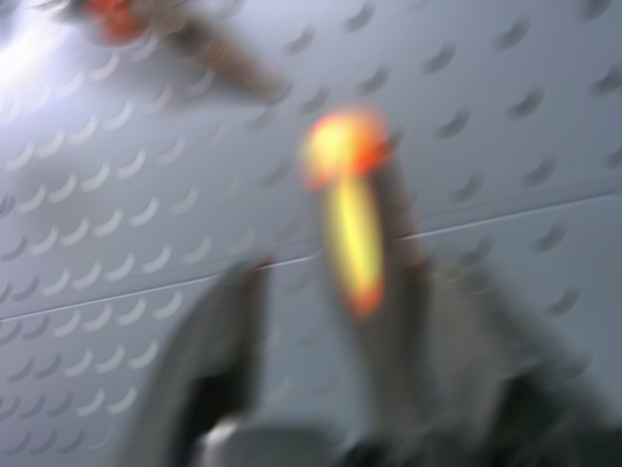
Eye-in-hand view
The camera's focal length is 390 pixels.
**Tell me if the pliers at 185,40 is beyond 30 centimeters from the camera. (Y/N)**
N

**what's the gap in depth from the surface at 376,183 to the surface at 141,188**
~9.5 centimeters

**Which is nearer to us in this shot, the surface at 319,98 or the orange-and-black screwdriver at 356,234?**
the orange-and-black screwdriver at 356,234

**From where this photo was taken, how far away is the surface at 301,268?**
~18.3 centimeters

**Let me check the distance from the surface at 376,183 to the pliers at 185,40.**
~11.7 centimeters

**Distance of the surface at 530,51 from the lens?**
~14.0 centimeters

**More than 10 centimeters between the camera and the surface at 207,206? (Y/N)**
Y

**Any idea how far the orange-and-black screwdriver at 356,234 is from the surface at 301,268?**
~8.2 centimeters

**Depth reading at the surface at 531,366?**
~6.3 centimeters

